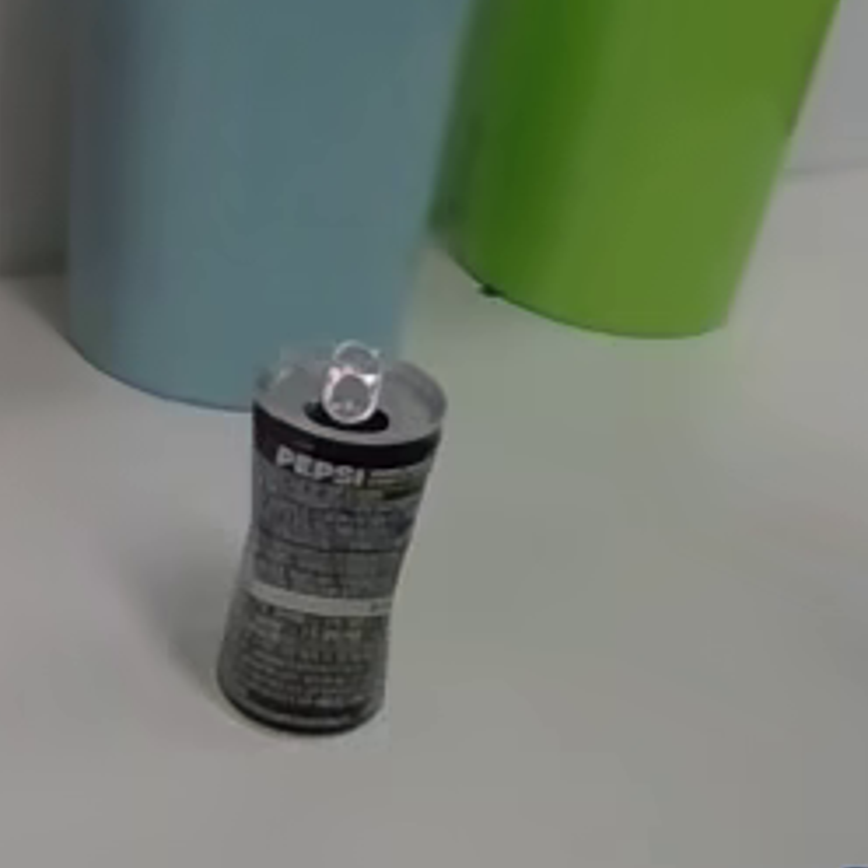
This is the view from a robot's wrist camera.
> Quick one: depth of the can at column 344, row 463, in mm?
348 millimetres.
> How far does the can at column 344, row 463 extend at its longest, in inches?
4 inches.
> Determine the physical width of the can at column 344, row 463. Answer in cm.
4 centimetres.
